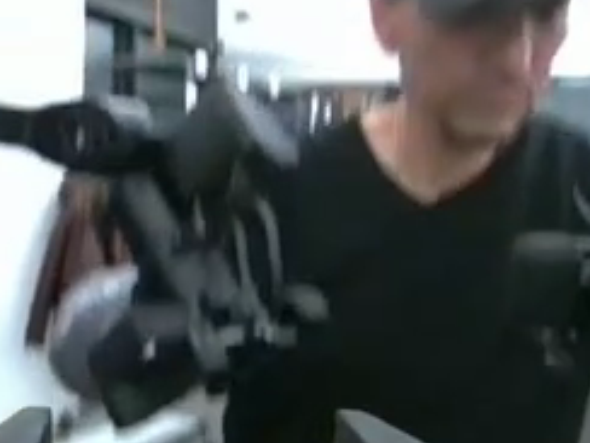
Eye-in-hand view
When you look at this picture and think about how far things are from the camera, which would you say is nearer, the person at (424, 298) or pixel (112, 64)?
The person at (424, 298).
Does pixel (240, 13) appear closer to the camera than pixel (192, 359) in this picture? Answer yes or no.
No.
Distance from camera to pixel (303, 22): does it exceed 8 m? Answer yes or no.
No.
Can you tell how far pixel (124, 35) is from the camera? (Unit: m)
4.78 m.
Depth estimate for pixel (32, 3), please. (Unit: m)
3.67 m.
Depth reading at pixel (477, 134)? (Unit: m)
0.60 m.
